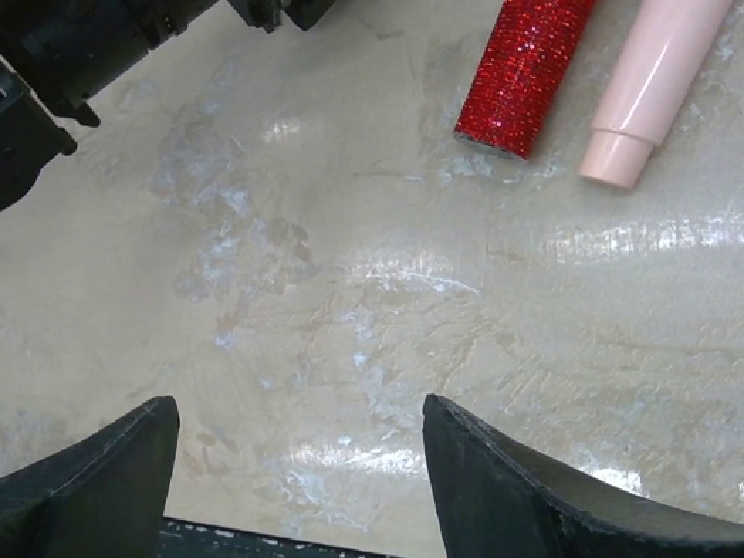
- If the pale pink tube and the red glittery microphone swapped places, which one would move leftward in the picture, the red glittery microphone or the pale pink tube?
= the pale pink tube
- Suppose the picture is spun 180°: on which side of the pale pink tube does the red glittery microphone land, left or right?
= right
